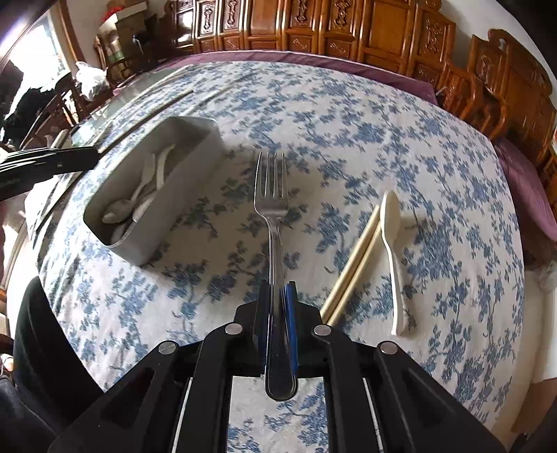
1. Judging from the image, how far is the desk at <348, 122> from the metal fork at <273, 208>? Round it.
27 cm
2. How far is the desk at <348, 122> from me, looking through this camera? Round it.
32 cm
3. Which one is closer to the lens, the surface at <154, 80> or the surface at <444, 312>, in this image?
The surface at <444, 312>
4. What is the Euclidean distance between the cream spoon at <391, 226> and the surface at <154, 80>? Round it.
90 cm
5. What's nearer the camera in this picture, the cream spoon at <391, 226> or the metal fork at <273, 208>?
The metal fork
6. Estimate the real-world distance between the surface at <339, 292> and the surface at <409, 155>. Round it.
25 cm
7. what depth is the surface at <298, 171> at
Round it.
27 cm
